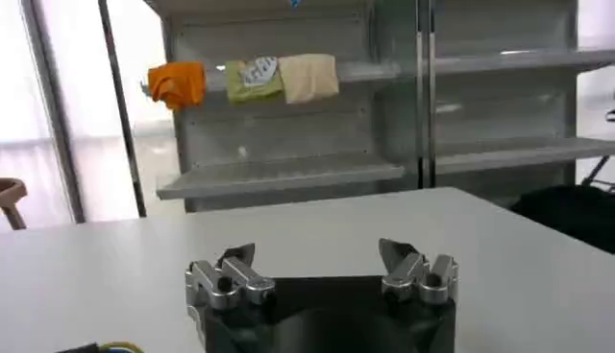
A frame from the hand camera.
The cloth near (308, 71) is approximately 18.6 centimetres in width.
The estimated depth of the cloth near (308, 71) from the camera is 109.3 centimetres.
